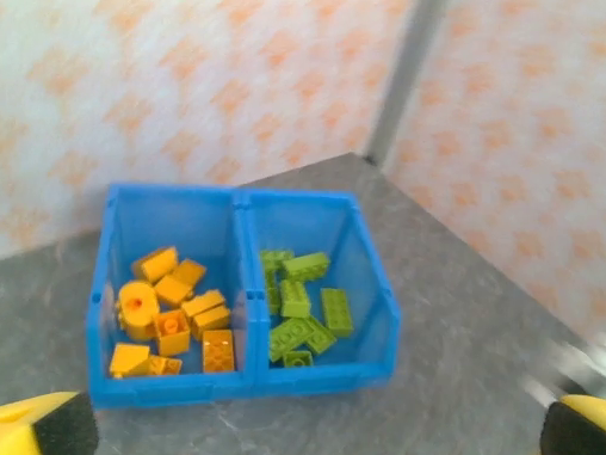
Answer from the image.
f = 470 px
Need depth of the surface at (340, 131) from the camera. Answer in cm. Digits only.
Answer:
86.7
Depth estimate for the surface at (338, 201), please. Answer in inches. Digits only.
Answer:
24.4
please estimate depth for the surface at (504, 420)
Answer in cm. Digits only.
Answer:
54.7
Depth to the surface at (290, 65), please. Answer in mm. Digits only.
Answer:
693
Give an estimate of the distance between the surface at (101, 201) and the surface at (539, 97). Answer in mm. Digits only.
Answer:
638
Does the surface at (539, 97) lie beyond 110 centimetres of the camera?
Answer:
No.
